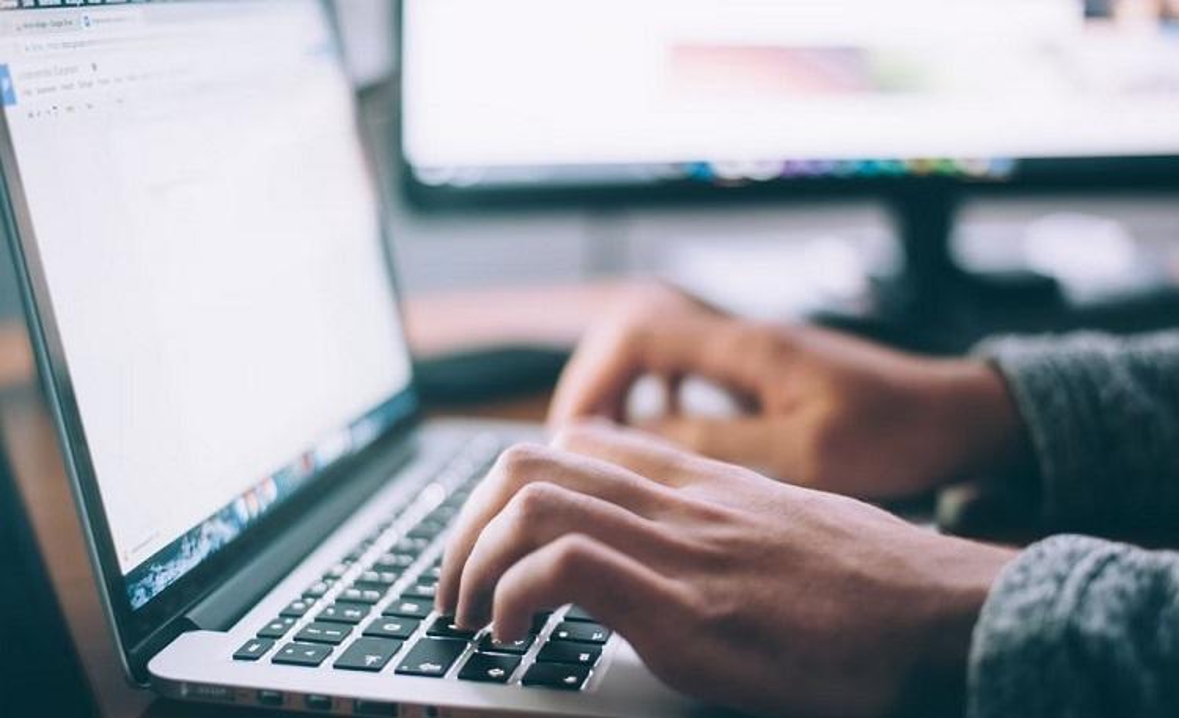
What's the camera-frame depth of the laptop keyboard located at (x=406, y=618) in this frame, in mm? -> 635 mm
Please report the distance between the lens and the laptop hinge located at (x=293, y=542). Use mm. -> 707 mm
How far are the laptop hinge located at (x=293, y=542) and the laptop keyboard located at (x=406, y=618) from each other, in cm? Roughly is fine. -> 9 cm
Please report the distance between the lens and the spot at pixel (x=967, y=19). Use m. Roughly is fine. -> 0.98 m
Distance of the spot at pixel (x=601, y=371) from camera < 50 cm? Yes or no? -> no
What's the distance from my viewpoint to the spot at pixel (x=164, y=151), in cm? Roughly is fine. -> 68 cm
